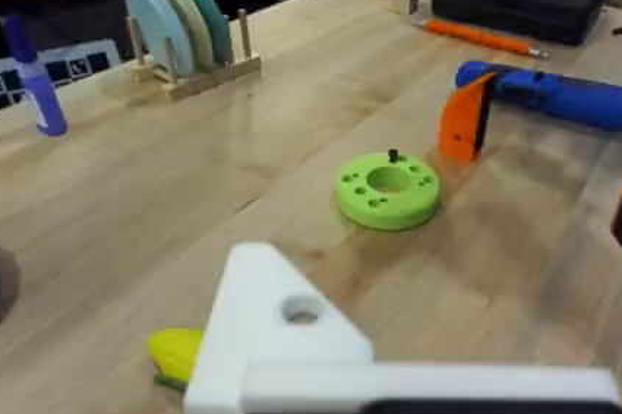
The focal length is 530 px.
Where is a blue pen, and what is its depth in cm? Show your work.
Pixel: (32, 72)
Endpoints: (12, 14), (54, 134)
Size in the image = sqrt((54 - 12)**2 + (134 - 14)**2) = 127 px
Physical size ~ 11.5 cm
Depth = focal length * physical size / size in the image = 530 * 11.5 / 127 = 48.0 cm
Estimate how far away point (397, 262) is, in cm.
40.2
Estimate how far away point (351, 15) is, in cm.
82.7
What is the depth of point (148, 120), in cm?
55.7
